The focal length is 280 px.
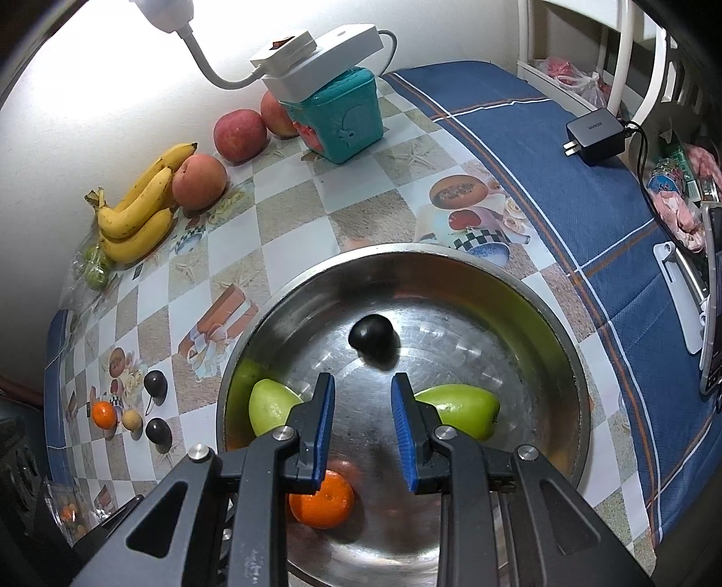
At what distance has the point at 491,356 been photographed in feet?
0.539

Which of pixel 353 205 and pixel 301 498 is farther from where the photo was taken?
pixel 353 205

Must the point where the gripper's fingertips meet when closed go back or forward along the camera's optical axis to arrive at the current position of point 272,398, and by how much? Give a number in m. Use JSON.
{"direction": "forward", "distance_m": 0.032}

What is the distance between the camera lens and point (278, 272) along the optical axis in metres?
0.227

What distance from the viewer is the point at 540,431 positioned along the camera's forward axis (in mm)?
135

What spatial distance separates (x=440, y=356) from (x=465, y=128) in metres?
0.246

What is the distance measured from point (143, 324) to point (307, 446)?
30.6cm

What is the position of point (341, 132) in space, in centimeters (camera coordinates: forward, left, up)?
(22.3, 1.7, 16.8)

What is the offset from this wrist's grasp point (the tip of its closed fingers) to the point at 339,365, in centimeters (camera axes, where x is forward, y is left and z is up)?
(6.0, 1.5, -0.2)

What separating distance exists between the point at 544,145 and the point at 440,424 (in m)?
0.307

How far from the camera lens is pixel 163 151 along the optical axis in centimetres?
30.7

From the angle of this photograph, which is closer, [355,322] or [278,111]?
[355,322]

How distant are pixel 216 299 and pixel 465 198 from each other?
243 mm

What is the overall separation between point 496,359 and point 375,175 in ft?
0.633

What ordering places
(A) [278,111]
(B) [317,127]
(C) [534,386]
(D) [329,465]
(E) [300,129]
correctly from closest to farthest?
(C) [534,386]
(D) [329,465]
(B) [317,127]
(E) [300,129]
(A) [278,111]

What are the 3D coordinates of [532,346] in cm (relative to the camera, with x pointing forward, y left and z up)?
(14.5, -10.6, -2.2)

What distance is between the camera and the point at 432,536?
13.3 centimetres

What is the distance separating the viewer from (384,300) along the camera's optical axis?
19.1 centimetres

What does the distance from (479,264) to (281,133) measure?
0.974 feet

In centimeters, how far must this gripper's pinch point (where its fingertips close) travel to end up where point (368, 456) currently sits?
6.9

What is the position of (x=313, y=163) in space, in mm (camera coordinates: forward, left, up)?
(270, 50, 161)

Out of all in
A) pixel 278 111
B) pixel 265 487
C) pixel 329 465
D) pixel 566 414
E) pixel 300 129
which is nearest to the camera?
pixel 265 487

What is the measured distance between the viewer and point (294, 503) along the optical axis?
0.430ft

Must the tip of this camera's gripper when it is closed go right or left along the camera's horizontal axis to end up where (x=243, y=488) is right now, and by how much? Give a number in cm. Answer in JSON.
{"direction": "left", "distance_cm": 3.1}

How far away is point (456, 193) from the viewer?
0.212 meters

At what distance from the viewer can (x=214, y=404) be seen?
0.203 meters

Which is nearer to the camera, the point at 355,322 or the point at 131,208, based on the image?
the point at 355,322
